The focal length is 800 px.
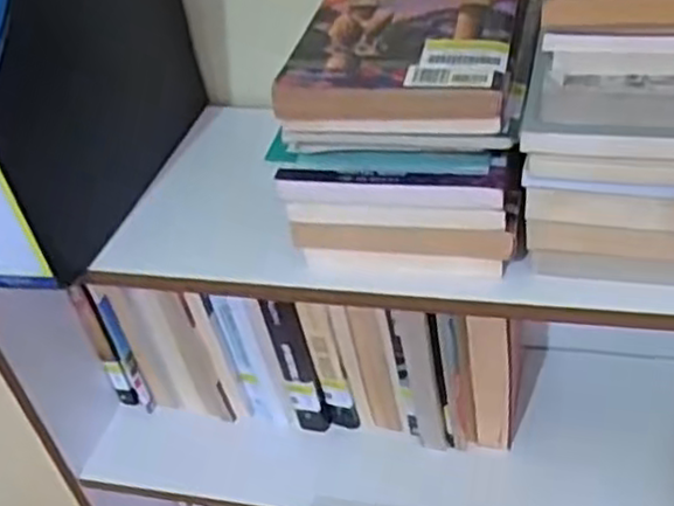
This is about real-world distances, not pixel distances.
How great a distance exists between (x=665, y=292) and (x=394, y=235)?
18.1cm

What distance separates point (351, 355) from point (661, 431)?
0.307m

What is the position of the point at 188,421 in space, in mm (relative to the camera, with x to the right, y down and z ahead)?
(-157, 179, 872)

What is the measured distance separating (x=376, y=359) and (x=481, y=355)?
107 millimetres

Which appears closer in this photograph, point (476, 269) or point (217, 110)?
point (476, 269)

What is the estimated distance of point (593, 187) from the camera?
47.5 centimetres

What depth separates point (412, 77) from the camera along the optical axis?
46.4 cm

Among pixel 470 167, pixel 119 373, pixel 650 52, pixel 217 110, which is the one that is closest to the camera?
pixel 650 52

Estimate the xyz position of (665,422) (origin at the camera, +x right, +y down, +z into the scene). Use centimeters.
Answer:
(31.5, 16.3, 74.9)

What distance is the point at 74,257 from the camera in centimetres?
59.1

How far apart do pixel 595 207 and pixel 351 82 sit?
169 mm

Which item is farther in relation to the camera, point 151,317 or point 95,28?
point 151,317

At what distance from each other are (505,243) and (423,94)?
114 millimetres

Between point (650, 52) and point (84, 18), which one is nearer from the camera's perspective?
point (650, 52)

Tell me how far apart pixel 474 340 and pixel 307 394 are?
0.636ft

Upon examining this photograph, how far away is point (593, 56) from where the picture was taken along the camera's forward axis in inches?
17.41

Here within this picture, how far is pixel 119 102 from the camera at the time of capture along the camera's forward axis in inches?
25.19

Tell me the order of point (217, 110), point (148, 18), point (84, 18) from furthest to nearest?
1. point (217, 110)
2. point (148, 18)
3. point (84, 18)

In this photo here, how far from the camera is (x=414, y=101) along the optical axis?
466 millimetres

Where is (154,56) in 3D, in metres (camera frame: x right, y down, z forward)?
(-0.149, -0.162, 0.676)

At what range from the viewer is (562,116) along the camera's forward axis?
1.470 ft

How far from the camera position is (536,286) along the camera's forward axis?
53.3 centimetres

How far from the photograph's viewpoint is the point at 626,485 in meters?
0.735
